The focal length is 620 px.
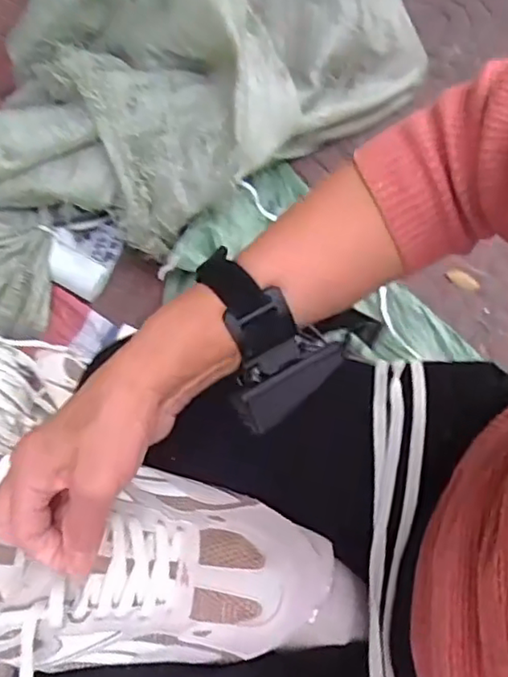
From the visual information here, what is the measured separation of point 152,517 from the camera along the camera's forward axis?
0.408m

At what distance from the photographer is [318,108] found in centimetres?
95.5

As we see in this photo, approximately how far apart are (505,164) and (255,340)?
0.494 ft

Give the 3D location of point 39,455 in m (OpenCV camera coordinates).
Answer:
(-0.111, 0.061, 0.316)

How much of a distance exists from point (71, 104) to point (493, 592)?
743mm

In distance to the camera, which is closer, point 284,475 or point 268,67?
point 284,475

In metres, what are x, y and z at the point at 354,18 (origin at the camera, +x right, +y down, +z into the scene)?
(0.145, -0.471, 0.939)

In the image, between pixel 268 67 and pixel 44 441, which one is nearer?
pixel 44 441

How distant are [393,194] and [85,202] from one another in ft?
1.907

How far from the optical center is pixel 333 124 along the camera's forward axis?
98.9 centimetres

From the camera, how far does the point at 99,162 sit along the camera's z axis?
0.798 meters

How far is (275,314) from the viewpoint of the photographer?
33.9cm

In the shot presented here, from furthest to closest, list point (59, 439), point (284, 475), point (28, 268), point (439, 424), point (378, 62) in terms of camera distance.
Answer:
point (378, 62) → point (28, 268) → point (284, 475) → point (439, 424) → point (59, 439)

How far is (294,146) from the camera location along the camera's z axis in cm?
100.0

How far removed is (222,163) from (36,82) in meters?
0.279

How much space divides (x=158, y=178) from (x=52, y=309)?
24.6cm

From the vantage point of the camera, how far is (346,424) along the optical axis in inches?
21.08

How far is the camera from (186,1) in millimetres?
785

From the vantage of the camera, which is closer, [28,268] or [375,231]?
[375,231]

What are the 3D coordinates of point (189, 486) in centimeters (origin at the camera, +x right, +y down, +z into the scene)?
(-4.8, 10.7, 44.8)

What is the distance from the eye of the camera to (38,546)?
1.116 ft

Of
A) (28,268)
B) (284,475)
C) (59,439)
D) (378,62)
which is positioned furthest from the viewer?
(378,62)

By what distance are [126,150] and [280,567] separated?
578mm
